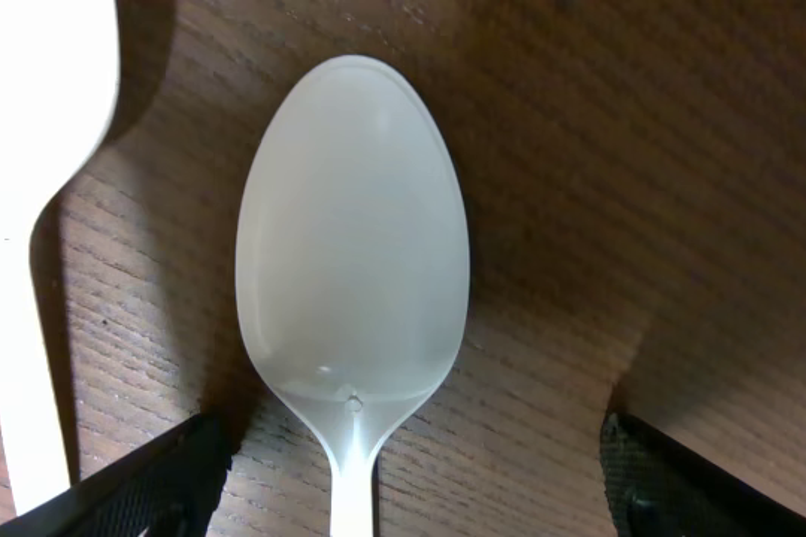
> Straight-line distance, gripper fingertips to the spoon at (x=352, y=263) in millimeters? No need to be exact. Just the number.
41
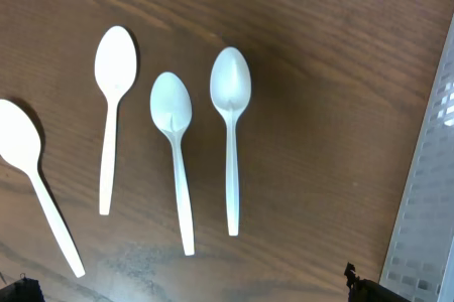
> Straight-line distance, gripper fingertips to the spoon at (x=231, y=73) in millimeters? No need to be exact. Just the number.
243
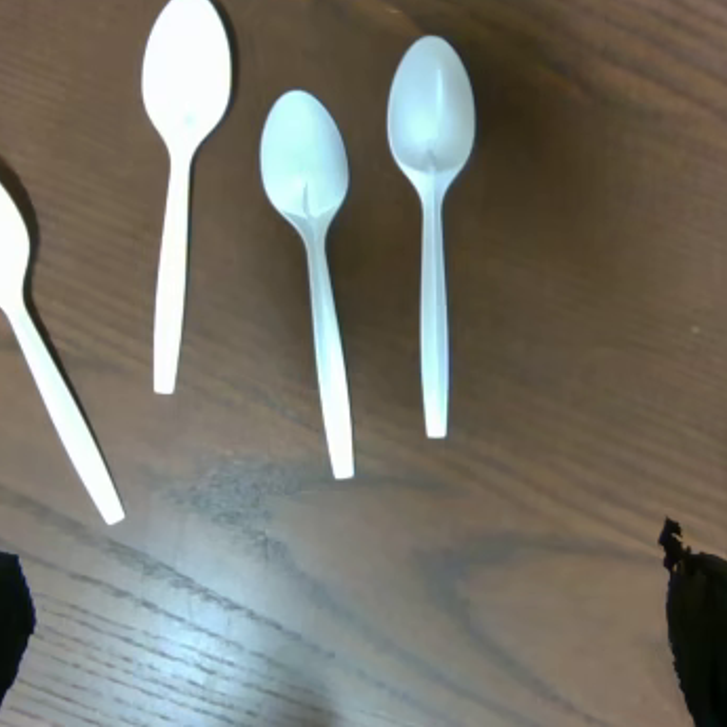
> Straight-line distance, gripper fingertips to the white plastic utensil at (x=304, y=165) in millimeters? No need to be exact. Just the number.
226
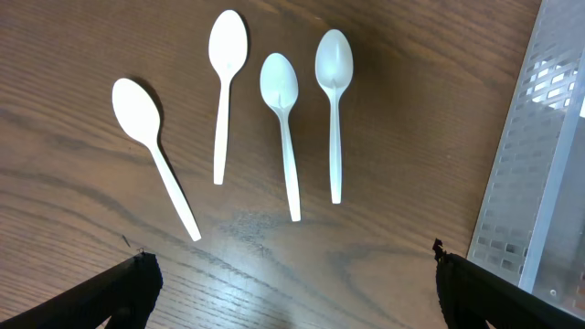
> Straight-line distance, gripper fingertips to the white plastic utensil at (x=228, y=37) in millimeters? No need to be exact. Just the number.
260
